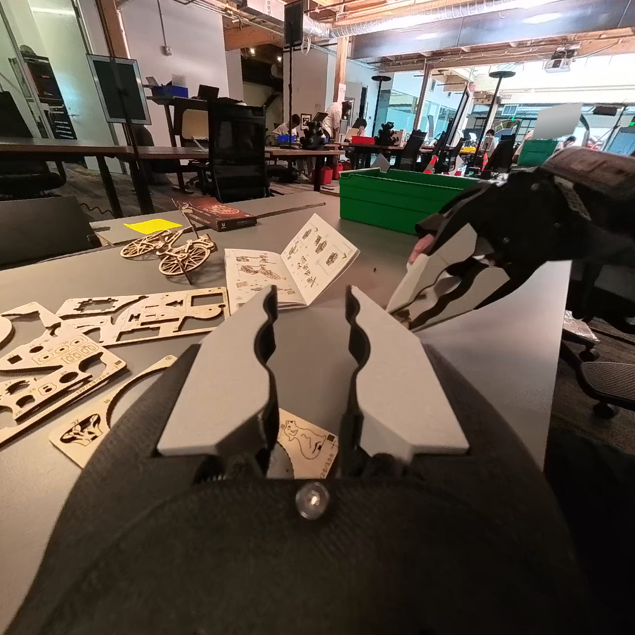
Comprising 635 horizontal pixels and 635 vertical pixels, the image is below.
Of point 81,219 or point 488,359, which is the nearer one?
point 488,359

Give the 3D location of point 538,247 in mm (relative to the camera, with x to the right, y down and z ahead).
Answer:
(187, -60, 230)

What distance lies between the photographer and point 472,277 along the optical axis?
244 mm

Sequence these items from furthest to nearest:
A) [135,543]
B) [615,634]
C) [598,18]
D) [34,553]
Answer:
[598,18], [615,634], [34,553], [135,543]

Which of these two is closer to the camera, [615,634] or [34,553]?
[34,553]

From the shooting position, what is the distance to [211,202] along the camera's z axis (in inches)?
25.67

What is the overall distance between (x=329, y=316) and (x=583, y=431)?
126.9cm

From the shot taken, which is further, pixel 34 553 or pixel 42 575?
pixel 34 553

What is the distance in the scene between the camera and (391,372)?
8.3 cm

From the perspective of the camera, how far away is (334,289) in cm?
36.3

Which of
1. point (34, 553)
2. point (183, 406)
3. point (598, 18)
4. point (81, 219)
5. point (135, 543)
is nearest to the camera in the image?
point (135, 543)

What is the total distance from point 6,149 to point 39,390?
2.15 m

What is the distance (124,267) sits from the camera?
382 mm

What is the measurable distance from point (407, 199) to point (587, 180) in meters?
0.42

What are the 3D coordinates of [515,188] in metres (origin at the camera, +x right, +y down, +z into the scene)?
(0.156, -0.103, 0.213)

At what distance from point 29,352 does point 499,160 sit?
470.7 centimetres

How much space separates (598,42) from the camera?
429.6 centimetres

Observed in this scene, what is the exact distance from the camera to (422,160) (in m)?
4.64

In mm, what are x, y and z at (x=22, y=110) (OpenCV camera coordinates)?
(-4541, -3201, 4122)

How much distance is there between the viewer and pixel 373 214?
61.8 centimetres

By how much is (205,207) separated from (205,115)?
234.6 centimetres

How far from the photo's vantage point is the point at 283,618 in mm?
38

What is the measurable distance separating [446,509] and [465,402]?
3.2 cm
